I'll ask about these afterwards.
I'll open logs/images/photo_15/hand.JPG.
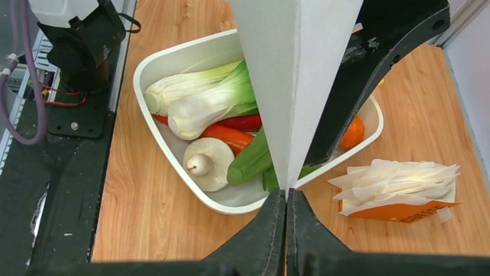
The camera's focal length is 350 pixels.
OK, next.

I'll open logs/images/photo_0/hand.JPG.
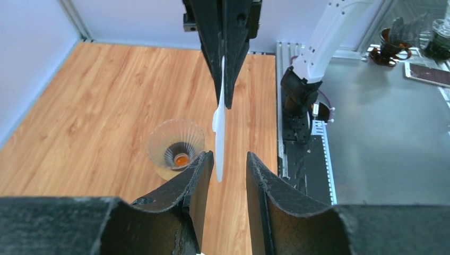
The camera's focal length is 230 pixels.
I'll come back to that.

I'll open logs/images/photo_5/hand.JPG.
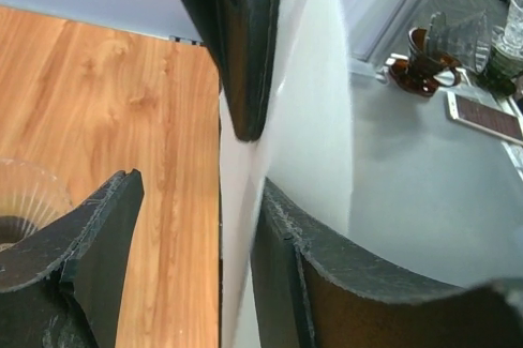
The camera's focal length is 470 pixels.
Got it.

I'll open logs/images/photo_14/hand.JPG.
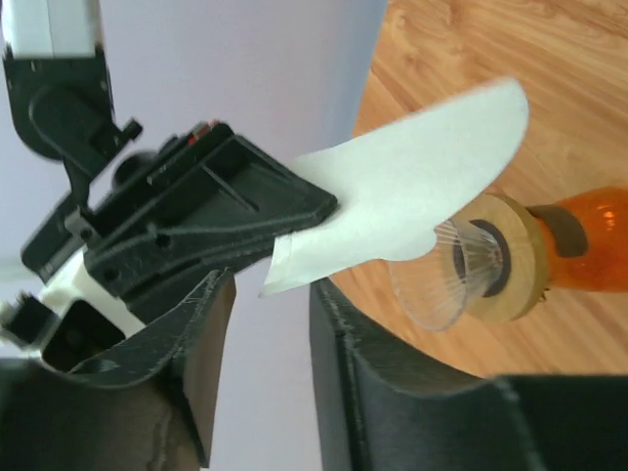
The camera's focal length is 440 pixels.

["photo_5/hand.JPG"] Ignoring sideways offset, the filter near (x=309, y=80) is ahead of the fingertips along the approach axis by 0.6 centimeters.
